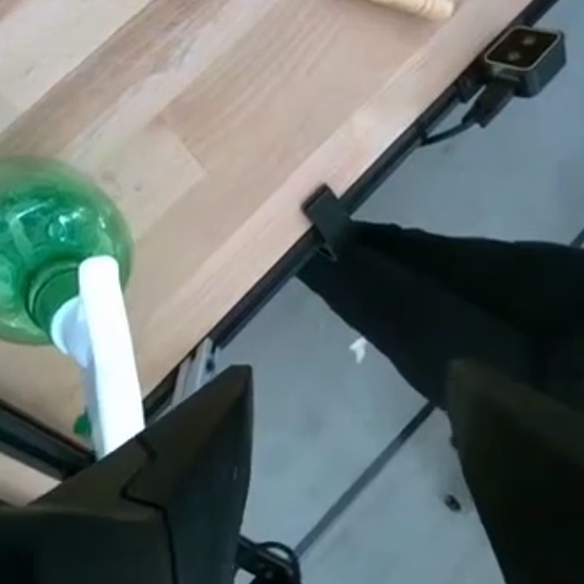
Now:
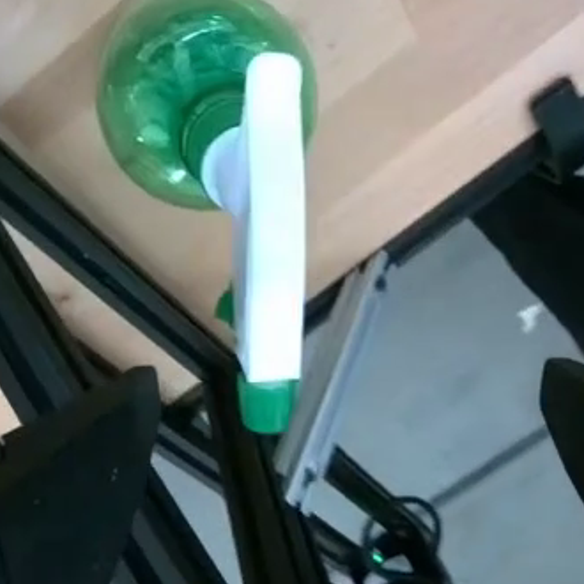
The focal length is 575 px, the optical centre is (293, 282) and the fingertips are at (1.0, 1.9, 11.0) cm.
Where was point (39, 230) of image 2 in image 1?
out of view
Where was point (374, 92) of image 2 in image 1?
[178, 218]
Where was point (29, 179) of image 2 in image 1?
out of view
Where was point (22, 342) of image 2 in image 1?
out of view
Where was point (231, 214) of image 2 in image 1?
[79, 364]
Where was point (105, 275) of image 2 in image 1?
out of view
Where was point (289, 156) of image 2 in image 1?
[118, 325]
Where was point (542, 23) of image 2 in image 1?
[299, 150]
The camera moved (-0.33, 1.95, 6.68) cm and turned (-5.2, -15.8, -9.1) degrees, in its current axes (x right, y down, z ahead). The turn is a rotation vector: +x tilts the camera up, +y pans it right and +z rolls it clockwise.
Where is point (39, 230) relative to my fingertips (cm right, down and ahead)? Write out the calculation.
In image 1: out of view, so can't triangulate
Estimated depth ~ 24.5 cm
Right of the camera = (x - centre x) * depth / focal length = (39 - 293) * 24.5 / 575 = -10.8 cm
Down from the camera = (y - centre y) * depth / focal length = (230 - 282) * 24.5 / 575 = -2.2 cm
Offset = (right, down, depth) - fingertips = (-10.8, -2.2, 24.5) - (1.0, 1.9, 11.0) = (-11.8, -4.1, 13.5) cm
Between the fingers? no
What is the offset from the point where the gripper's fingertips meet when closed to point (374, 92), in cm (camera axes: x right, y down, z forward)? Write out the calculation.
In image 1: (178, 218)
Lens distortion: small
Without the rotation = (178, 218) rotated by (5.2, 15.8, 9.1) degrees = (353, 161)
Shift in y = 161 - 92 = 69 px
Pixels from centre = 161 - 282 = -121 px
Depth = (focal length * move down - pixels from centre * move ahead) / shift = (575 * 1.95 - (-121) * 6.68) / 69 = (1121.25 - (-808.28)) / 69 = 1929.53 / 69 = 28.0 cm
Right of the camera = (x - centre x) * depth / focal length = (374 - 293) * 28.0 / 575 = 3.9 cm
Down from the camera = (y - centre y) * depth / focal length = (92 - 282) * 28.0 / 575 = -9.3 cm
Offset = (right, down, depth) - fingertips = (3.9, -9.3, 28.0) - (1.0, 1.9, 11.0) = (2.9, -11.2, 17.0) cm
Between the fingers? no
